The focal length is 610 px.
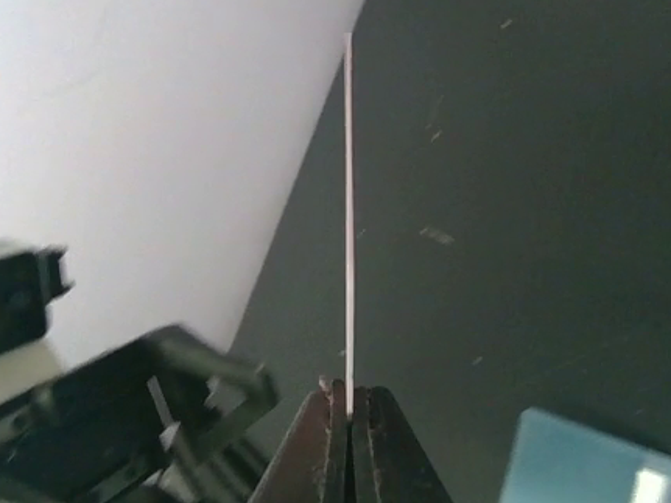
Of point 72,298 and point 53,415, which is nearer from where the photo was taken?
point 53,415

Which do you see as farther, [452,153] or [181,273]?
[181,273]

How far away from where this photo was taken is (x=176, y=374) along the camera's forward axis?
0.928 feet

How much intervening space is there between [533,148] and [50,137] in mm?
545

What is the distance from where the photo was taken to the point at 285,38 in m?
0.815

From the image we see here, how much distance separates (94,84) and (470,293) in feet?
1.734

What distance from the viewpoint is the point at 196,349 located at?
272 mm

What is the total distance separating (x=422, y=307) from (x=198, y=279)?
408mm

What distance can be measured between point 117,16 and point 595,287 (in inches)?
24.87

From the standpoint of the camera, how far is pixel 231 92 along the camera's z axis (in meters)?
0.786

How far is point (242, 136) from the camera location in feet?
2.619

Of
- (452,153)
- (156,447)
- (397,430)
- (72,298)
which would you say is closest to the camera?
(397,430)

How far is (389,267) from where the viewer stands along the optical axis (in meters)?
0.512

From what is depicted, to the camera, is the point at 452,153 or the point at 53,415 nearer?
the point at 53,415

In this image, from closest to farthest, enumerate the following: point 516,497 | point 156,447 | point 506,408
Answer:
point 156,447 → point 516,497 → point 506,408

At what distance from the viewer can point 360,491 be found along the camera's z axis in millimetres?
68

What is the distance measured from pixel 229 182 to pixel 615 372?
0.582 meters

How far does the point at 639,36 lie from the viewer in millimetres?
368

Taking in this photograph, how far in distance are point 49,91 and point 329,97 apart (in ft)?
1.098

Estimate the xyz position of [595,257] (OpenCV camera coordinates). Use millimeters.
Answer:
(145, 3, 341)

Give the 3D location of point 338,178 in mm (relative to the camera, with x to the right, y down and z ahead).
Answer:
(3, -80, 661)

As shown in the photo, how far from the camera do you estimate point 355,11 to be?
2.831 feet

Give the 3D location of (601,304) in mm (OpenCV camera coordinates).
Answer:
(142, 28, 327)
